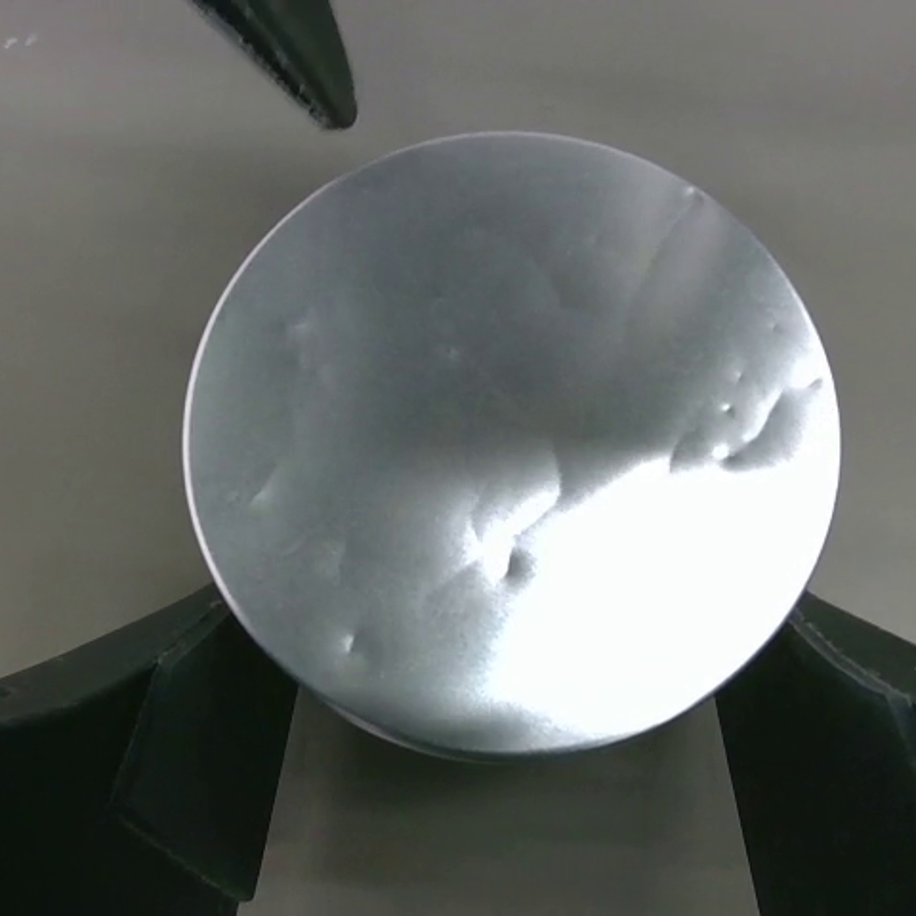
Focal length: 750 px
<question>Please check if the round lid near x=514, y=405's width goes beyond 200 millimeters. Answer yes or no.</question>
<answer>No.</answer>
<question>Tell me the distance from the camera to the round lid near x=514, y=405. Tell me briefly.</question>
<answer>Looks like 92 millimeters.</answer>
